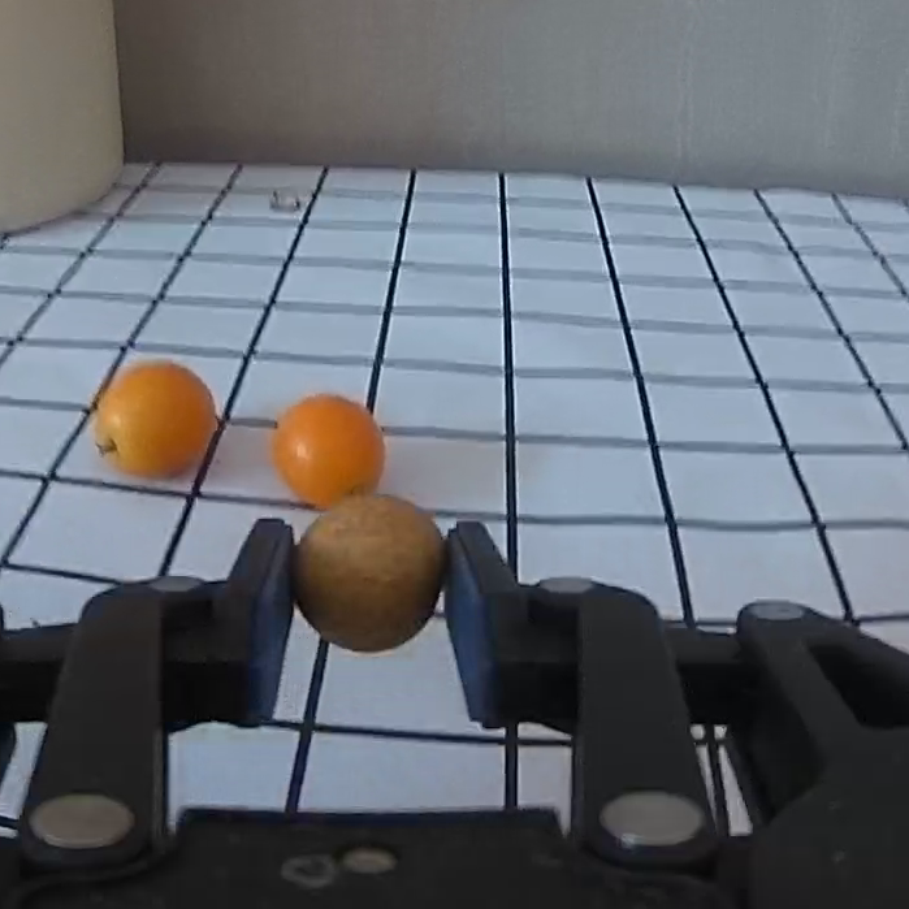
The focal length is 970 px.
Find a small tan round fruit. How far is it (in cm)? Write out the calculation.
Pixel: (368, 561)
Edges: (369, 496), (369, 652)
Apparent size = 652 - 496 = 156 px
Physical size ~ 2.3 cm
Distance from the camera = focal length * physical size / apparent size = 970 * 2.3 / 156 = 14.3 cm
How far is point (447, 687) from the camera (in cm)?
22.1
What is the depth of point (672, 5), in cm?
48.5
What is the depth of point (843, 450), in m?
0.301
